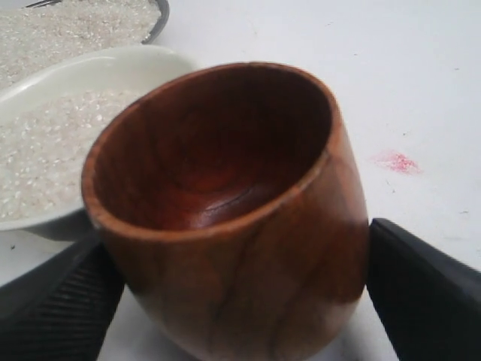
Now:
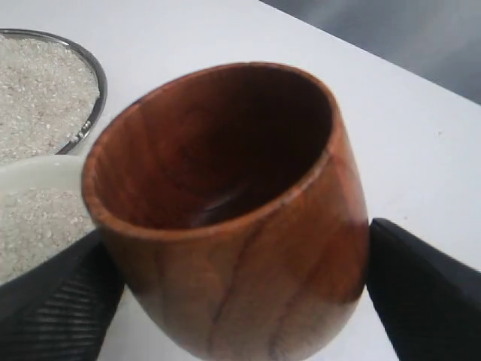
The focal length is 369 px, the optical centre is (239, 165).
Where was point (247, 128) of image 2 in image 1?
moved
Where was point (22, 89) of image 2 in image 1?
[91, 34]
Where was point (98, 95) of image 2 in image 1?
[160, 16]
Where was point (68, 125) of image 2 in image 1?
[129, 43]
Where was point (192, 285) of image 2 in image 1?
moved
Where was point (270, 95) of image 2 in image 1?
moved
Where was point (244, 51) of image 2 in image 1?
out of view
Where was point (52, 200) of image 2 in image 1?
[106, 97]
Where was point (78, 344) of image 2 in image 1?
on the gripper
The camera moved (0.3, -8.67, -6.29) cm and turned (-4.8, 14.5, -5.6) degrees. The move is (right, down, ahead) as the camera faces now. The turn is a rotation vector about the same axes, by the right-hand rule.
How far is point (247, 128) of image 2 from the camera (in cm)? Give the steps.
Match in image 1: it moved, so can't triangulate
Estimated depth: about 12.8 cm
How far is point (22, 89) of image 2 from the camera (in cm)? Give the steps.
Match in image 1: (91, 34)
Lens distortion: small
Corrected for the turn = (91, 34) rotated by (4.8, -14.5, 5.6) degrees = (-23, -47)
Shift in y = -47 - 89 = -136 px
Pixels from centre = -47 - 165 = -212 px
Depth = (focal length * move down - pixels from centre * move ahead) / shift = (369 * (-8.67) - (-212) * (-6.29)) / (-136) = (-3199.23 - 1333.48) / (-136) = -4532.71 / (-136) = 33.3 cm
